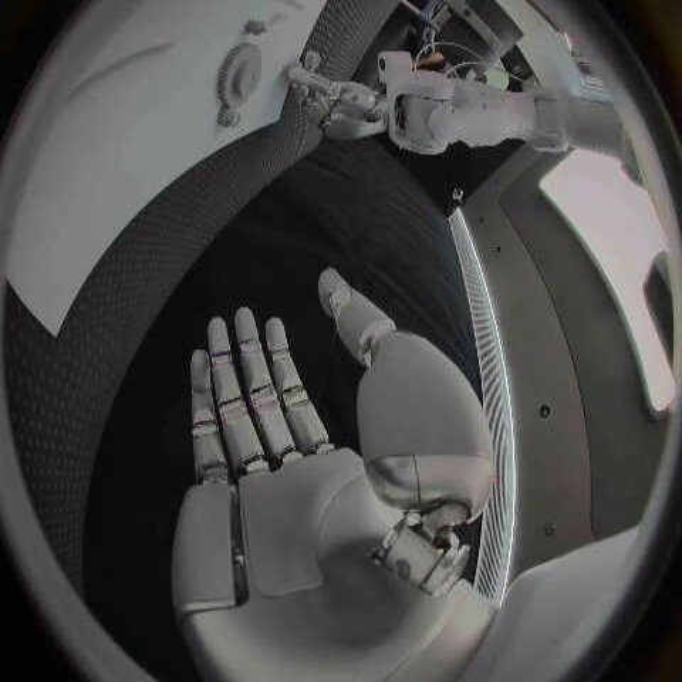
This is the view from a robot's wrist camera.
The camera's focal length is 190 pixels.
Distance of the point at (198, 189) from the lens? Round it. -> 18 centimetres
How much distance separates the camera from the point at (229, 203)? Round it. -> 29 centimetres
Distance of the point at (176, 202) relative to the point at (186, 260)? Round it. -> 11 centimetres
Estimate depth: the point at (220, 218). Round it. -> 29 centimetres
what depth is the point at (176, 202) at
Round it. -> 16 centimetres
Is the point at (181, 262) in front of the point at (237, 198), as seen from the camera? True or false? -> True
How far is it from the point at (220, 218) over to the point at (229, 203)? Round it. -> 3 centimetres
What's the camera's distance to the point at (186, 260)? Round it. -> 24 centimetres
